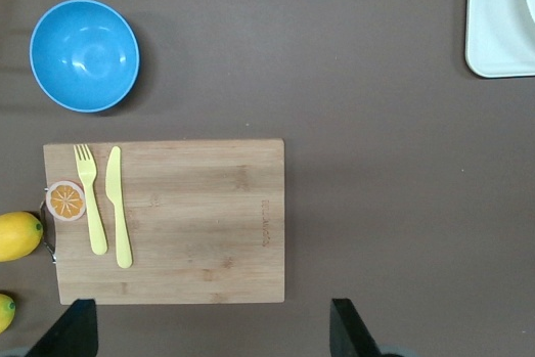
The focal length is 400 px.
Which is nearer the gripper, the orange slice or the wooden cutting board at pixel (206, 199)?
the wooden cutting board
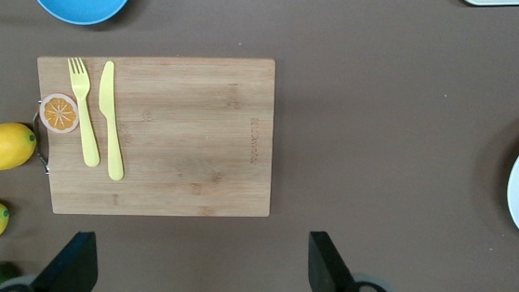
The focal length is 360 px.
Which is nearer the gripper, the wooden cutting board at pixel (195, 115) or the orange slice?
the wooden cutting board
